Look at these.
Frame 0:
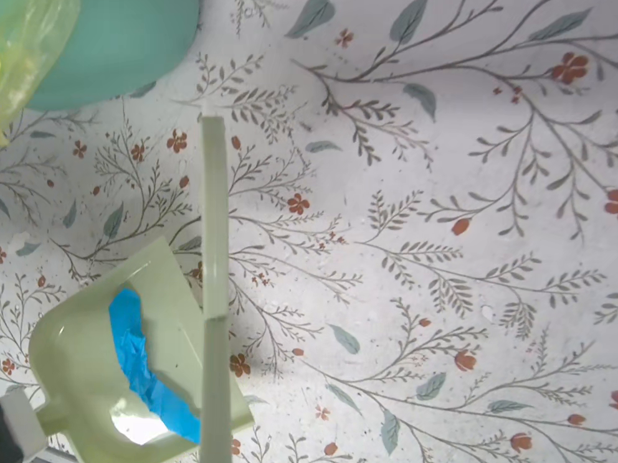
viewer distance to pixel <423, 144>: 29.0 centimetres
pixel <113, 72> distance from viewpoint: 25.7 centimetres
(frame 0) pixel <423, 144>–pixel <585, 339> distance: 14.2 centimetres
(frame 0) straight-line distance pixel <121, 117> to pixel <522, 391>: 33.6 centimetres
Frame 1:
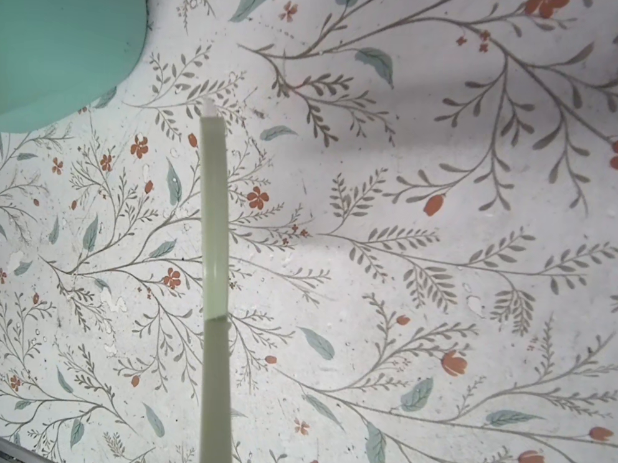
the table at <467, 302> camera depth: 23.8 centimetres
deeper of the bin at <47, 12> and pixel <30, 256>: pixel <30, 256>
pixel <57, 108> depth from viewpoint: 28.7 centimetres
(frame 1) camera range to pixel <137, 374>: 31.0 centimetres
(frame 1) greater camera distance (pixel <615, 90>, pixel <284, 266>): pixel <284, 266>
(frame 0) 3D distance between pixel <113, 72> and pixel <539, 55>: 24.9 centimetres
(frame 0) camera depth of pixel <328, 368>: 30.3 centimetres
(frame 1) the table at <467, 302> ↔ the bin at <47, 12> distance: 26.4 centimetres
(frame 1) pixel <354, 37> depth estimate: 25.3 centimetres
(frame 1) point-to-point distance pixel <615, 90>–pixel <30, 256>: 41.3 centimetres
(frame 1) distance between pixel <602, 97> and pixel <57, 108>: 31.7 centimetres
